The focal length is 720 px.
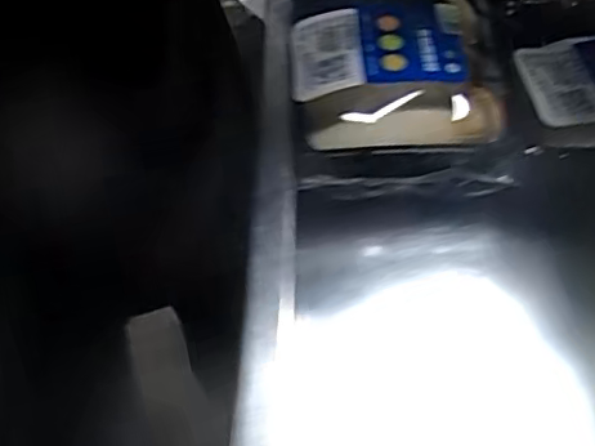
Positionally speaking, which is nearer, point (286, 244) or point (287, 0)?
point (286, 244)

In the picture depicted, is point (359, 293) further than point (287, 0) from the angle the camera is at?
No

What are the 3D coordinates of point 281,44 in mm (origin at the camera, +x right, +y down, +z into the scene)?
(-10, -110, 446)

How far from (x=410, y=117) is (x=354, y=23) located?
6.6 centimetres

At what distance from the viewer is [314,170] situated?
1.312 feet

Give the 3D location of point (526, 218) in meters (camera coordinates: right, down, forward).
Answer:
(0.136, -0.003, 0.419)

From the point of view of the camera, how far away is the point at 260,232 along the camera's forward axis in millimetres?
381

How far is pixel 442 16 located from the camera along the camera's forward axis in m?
0.411

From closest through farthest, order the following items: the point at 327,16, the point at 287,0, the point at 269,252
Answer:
the point at 269,252
the point at 327,16
the point at 287,0

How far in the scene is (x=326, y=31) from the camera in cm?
40.7

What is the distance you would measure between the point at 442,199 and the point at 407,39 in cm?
9.4

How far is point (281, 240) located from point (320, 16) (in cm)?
13.7

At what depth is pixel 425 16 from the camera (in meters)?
0.408

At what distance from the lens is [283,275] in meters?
0.371

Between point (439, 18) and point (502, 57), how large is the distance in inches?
1.70

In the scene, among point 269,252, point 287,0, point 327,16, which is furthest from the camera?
point 287,0

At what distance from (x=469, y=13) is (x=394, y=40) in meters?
0.068

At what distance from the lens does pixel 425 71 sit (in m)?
0.385

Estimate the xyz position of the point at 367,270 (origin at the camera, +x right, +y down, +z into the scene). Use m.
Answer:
(0.040, 0.026, 0.406)

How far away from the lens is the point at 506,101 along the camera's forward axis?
39.3 cm

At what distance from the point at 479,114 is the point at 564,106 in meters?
0.047

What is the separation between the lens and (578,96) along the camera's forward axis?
1.269ft
